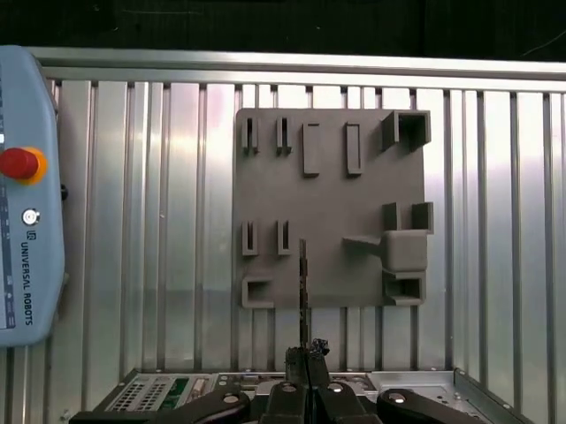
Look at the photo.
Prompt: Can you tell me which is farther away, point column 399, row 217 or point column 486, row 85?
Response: It would be point column 486, row 85.

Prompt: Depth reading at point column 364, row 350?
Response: 38.4 centimetres or so.

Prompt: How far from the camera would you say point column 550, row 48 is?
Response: That's 126.5 centimetres.

